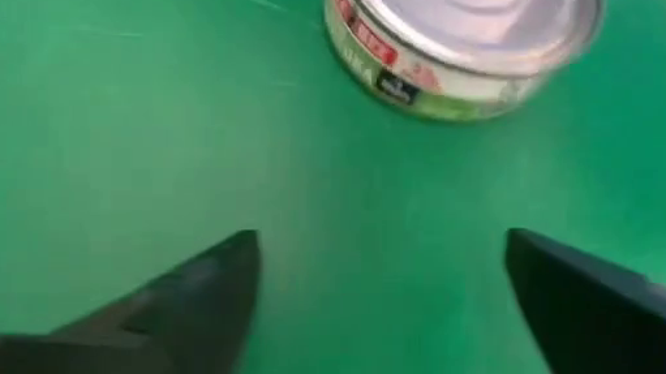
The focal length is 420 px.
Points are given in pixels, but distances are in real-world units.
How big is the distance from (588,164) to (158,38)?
155 millimetres

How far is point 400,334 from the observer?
120 mm

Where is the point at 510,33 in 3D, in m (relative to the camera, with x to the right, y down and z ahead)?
(0.051, -0.045, 0.119)

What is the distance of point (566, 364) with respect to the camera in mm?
83

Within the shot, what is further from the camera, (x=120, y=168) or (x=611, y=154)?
(x=611, y=154)

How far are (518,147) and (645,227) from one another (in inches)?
2.06

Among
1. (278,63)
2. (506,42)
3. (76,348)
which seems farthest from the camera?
(278,63)

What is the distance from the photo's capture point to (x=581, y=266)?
0.260ft

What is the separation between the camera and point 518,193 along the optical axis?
0.458 ft

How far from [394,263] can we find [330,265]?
0.02 metres

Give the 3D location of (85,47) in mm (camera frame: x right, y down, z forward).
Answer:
(-79, -44, 135)

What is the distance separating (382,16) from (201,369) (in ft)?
0.32

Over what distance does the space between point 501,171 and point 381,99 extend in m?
0.05

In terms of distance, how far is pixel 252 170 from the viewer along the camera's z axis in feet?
0.43

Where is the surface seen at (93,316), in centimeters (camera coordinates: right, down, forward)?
(-3.6, 2.0, 6.6)

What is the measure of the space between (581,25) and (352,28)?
0.227 ft

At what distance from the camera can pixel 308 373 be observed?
0.373ft

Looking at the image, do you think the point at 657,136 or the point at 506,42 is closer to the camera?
the point at 506,42

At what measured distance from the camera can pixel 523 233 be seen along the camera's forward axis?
9.9 cm

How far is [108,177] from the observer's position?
0.12m

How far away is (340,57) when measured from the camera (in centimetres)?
14.7

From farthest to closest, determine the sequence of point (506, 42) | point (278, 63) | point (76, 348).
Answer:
point (278, 63) → point (506, 42) → point (76, 348)

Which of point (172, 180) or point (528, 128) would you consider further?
point (528, 128)
